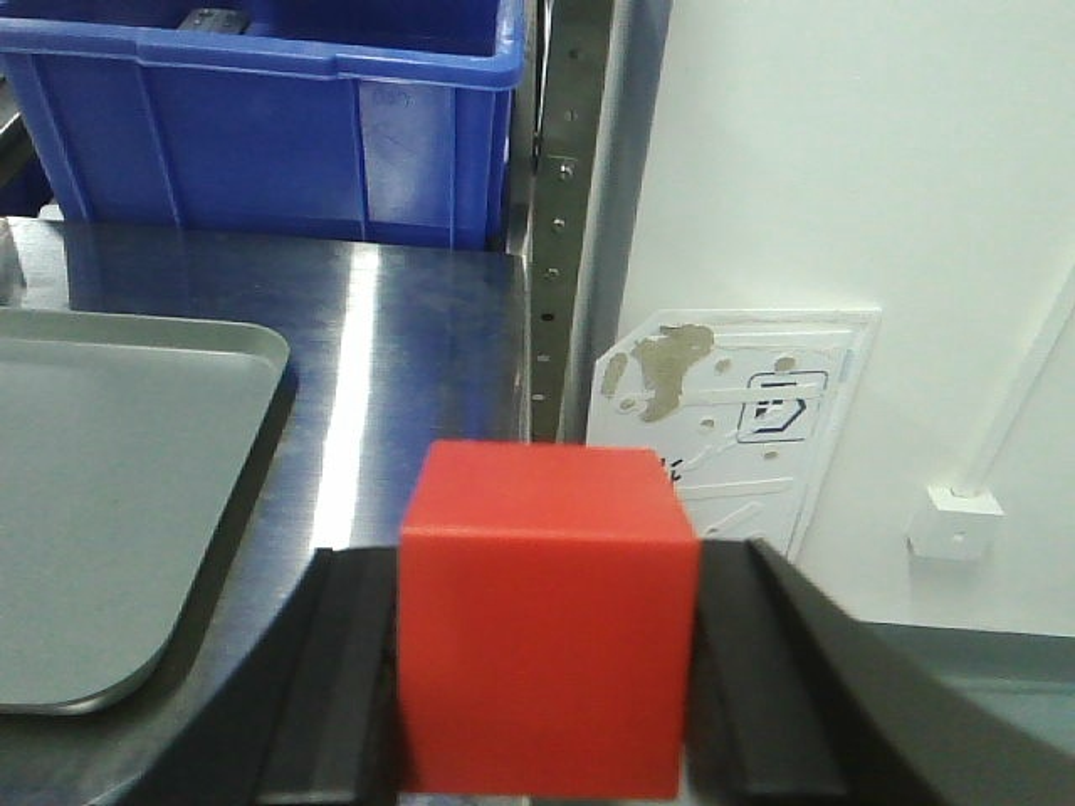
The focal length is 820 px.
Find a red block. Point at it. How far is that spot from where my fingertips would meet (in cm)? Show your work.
Where the fingertips would meet: pixel (541, 580), depth: about 12.0 cm
Red block: pixel (550, 554), depth: about 9.0 cm
Ahead = object depth - fingertip depth = 9.0 - 12.0 = -3.0 cm
Right of the fingertips: about 0.1 cm
Down from the fingertips: about -1.0 cm
Straight-line distance = sqrt(ahead^2 + right^2 + down^2) = sqrt((-3.0)^2 + 0.1^2 + (-1.0)^2) = 3.2 cm
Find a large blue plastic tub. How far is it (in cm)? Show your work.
Pixel: (348, 118)
Edge pixels: (27, 124), (508, 124)
Span in pixels = 508 - 27 = 481 px
Real span: about 31.3 cm
Distance = focal length * real span / span in pixels = 820 * 31.3 / 481 = 53.4 cm
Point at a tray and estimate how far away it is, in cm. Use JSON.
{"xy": [131, 415], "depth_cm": 41.2}
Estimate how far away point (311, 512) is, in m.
0.375
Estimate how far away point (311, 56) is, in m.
0.498
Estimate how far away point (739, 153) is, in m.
0.772
